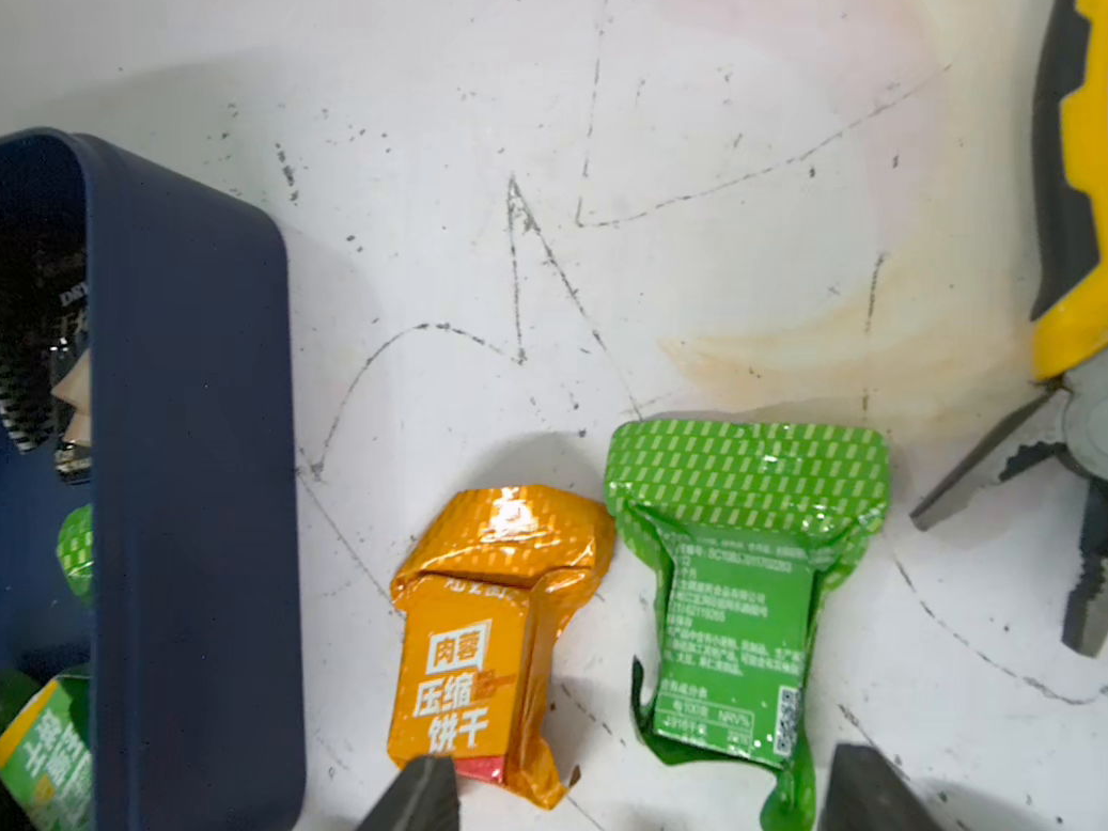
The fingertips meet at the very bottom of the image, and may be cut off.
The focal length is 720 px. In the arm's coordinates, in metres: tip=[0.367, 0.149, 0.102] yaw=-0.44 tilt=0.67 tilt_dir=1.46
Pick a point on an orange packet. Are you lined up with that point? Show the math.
Orange packet: at (486, 631)
Spot straight below the gripper: (715, 680)
Gap right in the image ≈ -0.057 m
Gap up in the image ≈ 0.008 m
Image right, in the arm's axes = (cos(yaw), sin(yaw)) = (cos(-0.44), sin(-0.44)) = (0.905, -0.426)
Image up, in the arm's axes = (-sin(yaw), cos(yaw)) = (0.426, 0.905)
Move = gap right × image right + gap up × image up = -0.057 × (0.905, -0.426) + 0.008 × (0.426, 0.905) = (-0.048, 0.032) m
Target = tip + move = (0.367, 0.149) + (-0.048, 0.032) = (0.319, 0.181) m
Distance to move = √((-0.048)² + 0.032²) = 0.058 m
Lined up (within 0.02 m)? 0.058 ≥ 0.02, so no
